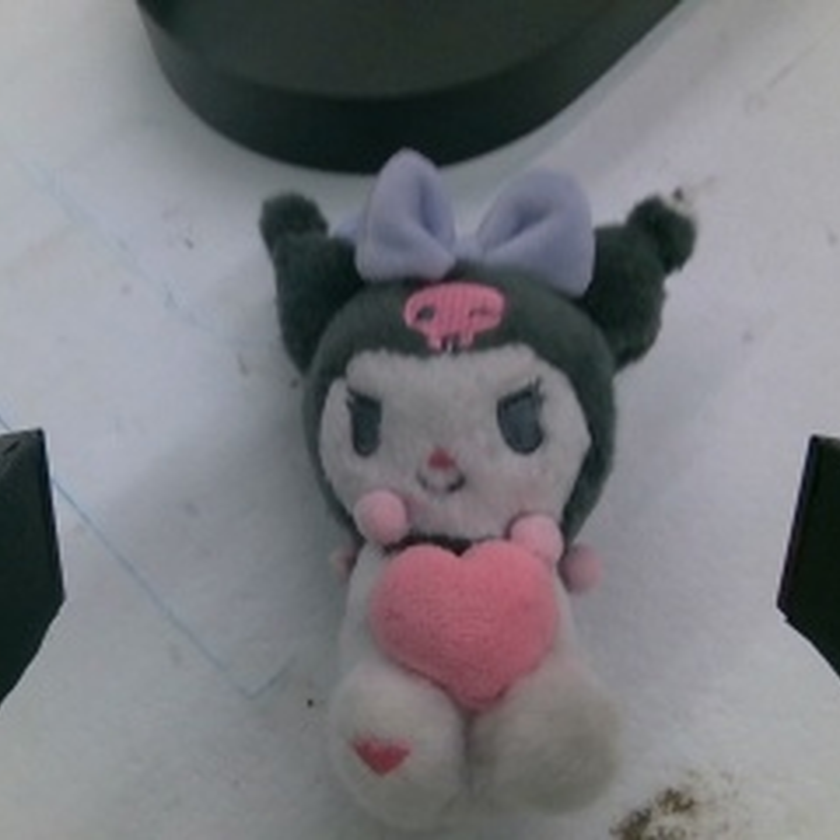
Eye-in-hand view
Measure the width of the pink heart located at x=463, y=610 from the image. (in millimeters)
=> Close to 26 mm.
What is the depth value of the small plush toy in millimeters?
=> It's roughly 133 mm from the lens.
